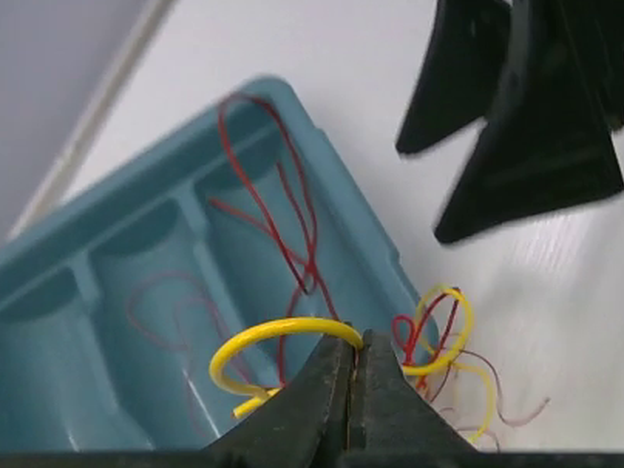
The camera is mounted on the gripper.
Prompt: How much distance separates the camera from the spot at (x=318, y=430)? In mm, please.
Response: 83mm.

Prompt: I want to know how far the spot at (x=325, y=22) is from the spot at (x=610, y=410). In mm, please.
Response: 478mm.

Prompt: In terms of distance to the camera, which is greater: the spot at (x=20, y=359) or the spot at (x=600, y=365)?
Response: The spot at (x=20, y=359).

